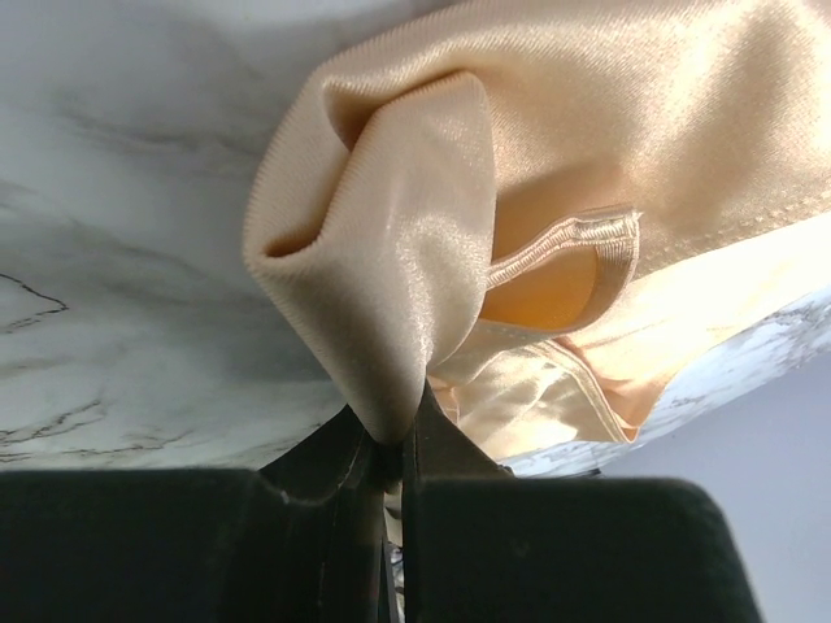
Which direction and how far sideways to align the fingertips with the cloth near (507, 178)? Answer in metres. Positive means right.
+0.022
